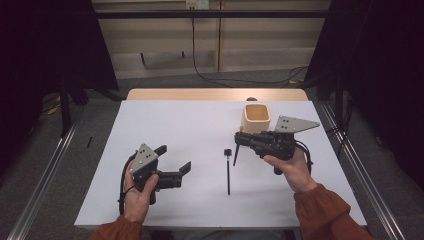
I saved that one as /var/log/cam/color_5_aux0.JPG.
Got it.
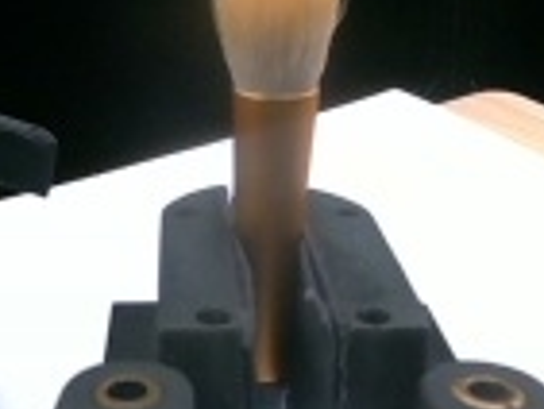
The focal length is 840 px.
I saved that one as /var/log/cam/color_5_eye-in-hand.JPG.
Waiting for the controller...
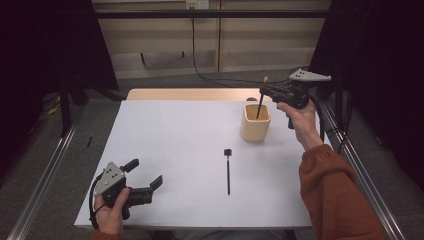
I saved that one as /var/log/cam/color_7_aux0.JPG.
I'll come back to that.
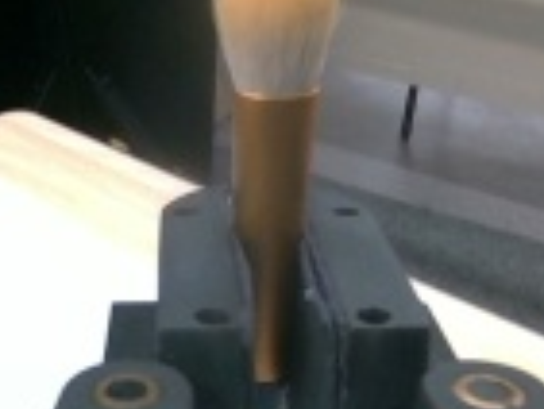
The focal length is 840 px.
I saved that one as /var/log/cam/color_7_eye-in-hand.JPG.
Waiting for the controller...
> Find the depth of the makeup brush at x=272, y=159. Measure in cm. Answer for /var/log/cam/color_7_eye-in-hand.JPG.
9.2
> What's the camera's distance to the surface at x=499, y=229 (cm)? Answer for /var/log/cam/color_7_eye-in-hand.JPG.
166.1
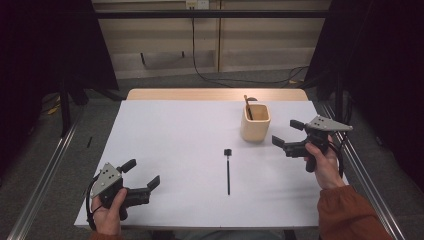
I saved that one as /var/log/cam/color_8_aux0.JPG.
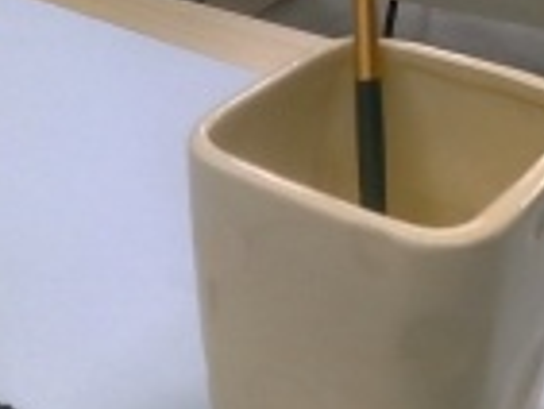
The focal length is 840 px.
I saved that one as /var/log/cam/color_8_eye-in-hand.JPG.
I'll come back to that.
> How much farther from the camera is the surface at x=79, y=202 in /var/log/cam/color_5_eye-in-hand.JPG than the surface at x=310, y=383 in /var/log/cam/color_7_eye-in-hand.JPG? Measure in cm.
44.4
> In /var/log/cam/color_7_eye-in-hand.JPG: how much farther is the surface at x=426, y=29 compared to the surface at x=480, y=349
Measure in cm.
111.4
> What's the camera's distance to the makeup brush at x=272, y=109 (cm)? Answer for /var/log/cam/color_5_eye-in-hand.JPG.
8.7
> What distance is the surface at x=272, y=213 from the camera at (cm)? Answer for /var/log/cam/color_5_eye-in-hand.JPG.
9.0
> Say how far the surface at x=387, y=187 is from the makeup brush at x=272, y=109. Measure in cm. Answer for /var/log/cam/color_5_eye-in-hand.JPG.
44.7
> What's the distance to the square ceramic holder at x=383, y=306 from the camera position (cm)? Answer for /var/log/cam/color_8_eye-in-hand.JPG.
18.4
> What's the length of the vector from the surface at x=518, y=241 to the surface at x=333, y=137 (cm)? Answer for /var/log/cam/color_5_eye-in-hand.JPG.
16.9
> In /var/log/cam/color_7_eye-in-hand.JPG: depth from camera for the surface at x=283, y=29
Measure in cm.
8.4
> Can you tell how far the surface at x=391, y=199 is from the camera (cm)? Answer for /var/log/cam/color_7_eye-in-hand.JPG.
177.6
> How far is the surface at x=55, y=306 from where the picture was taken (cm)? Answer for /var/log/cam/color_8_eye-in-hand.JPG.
31.9
